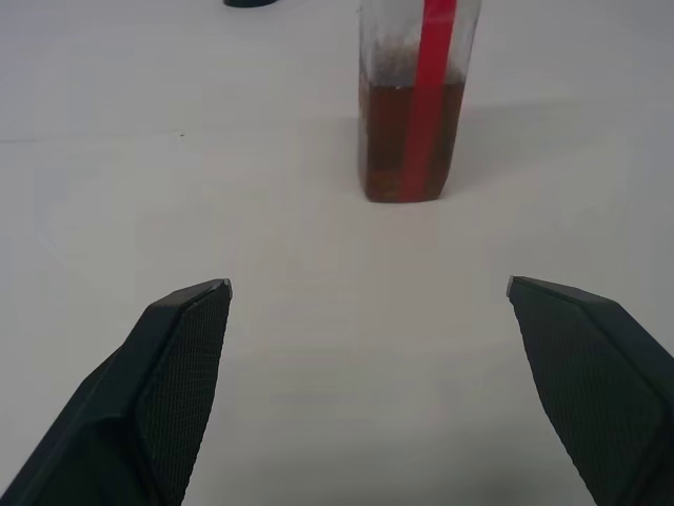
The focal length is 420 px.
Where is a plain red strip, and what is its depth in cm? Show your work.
Pixel: (415, 155)
Edges: (412, 98), (441, 102)
Apparent size = √((441 − 412)² + (102 − 98)²) = 29 px
Actual size ≈ 1.2 cm
Distance from the camera = focal length × actual size ÷ apparent size = 420 × 1.2 ÷ 29 = 17.4 cm
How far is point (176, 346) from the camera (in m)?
0.069
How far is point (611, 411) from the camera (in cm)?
6.6
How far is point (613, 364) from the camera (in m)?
0.066
